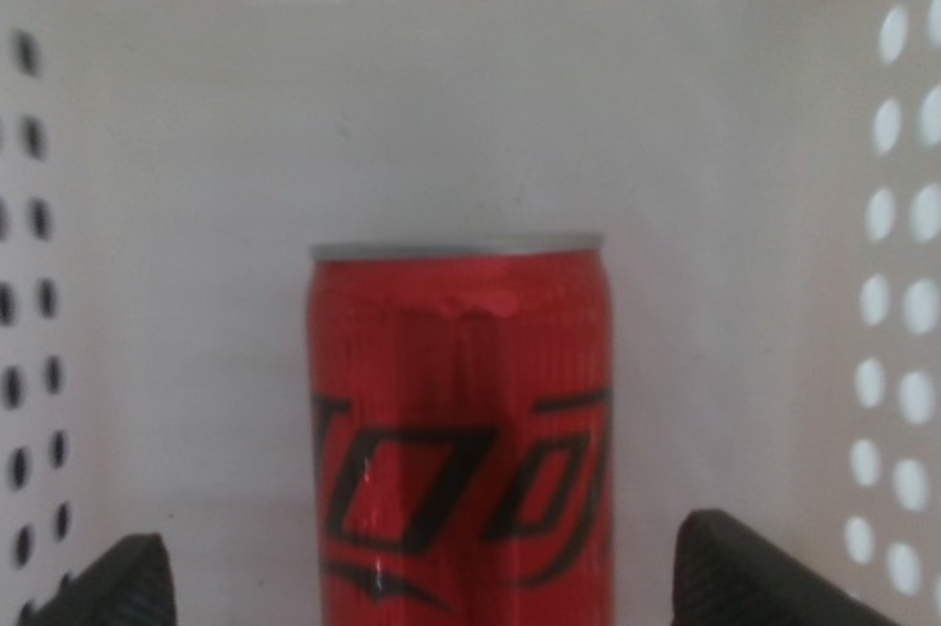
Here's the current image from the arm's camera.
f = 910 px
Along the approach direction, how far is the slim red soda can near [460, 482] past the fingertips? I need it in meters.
0.031

